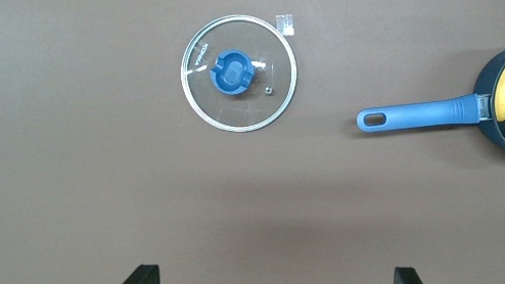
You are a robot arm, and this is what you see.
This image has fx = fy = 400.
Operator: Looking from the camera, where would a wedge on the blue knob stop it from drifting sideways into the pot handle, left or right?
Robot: Right.
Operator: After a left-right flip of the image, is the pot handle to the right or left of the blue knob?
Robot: Left.
